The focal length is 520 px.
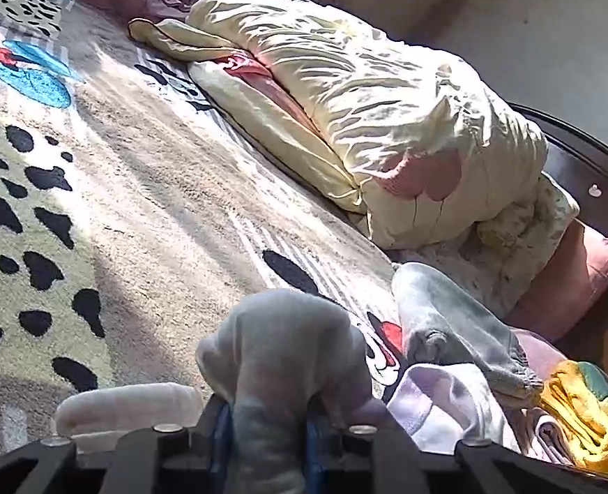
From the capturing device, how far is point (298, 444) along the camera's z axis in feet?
0.382

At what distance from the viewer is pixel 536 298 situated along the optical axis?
109.5 centimetres

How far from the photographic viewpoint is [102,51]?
75.3cm

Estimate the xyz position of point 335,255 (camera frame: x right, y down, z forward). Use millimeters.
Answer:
(40, 10, 670)

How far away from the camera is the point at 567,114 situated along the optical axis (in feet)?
4.707

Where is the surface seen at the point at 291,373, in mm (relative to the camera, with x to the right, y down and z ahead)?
(-3, 31, 124)

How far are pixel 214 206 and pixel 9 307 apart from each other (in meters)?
0.309

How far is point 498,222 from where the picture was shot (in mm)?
1129

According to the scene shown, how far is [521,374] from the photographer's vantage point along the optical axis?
62.8 centimetres

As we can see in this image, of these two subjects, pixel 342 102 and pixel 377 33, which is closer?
pixel 342 102

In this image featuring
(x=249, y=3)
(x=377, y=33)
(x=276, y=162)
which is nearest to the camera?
(x=276, y=162)

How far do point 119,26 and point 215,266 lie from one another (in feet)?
2.650

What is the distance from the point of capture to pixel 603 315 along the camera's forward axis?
42.31 inches

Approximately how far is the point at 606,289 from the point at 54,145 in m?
1.181

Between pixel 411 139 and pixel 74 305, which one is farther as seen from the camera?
pixel 411 139

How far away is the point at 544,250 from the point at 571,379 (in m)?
0.525

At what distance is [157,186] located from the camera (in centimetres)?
47.2
